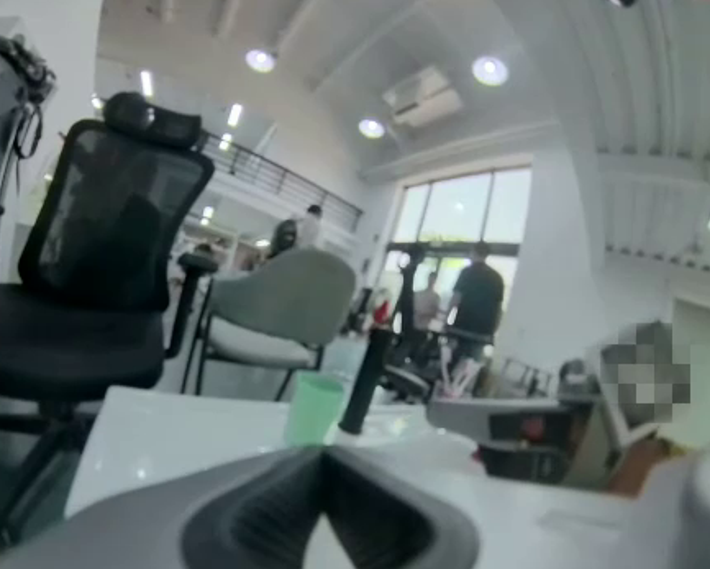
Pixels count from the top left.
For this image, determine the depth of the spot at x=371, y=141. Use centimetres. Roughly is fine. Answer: Approx. 670 cm.
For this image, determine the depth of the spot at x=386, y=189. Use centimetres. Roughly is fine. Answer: Approx. 672 cm.
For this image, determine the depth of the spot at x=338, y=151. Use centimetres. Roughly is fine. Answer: Approx. 630 cm.
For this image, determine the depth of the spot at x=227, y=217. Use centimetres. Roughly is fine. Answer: Approx. 477 cm.
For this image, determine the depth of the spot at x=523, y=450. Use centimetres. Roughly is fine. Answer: Approx. 13 cm.
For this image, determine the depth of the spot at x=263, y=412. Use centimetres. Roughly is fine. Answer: Approx. 31 cm.
